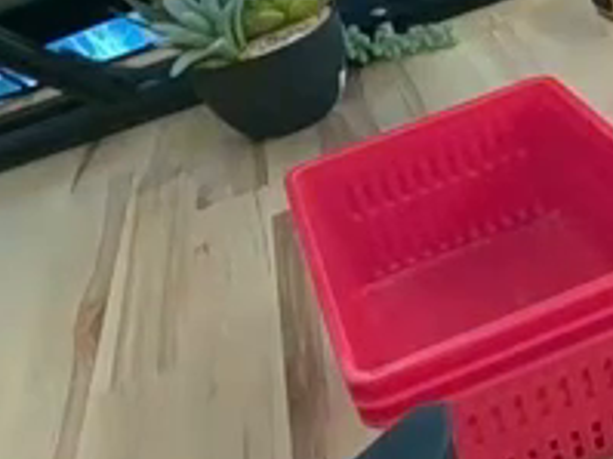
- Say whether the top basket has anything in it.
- The top basket is empty.
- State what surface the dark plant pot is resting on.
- The dark plant pot is resting on a wooden surface with visible grain.
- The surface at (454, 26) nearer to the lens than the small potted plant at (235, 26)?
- Nope
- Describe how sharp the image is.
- The image is somewhat blurry, with soft detail.
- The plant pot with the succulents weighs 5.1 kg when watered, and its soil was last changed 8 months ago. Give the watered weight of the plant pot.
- 5.1 kg
